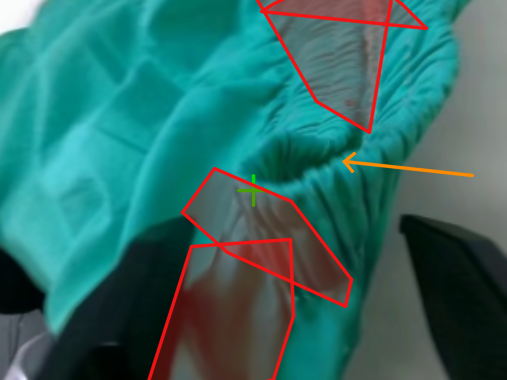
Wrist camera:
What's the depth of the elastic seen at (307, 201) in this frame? Approx. 0.069 meters.
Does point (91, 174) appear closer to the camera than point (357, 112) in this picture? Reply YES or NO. NO.
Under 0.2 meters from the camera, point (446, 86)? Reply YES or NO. YES.
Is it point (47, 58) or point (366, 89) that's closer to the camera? Point (366, 89).
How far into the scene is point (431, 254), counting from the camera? Approx. 0.082 meters.
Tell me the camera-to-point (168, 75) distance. Approx. 0.143 meters.
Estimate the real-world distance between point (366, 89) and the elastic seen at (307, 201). Approx. 0.046 meters.
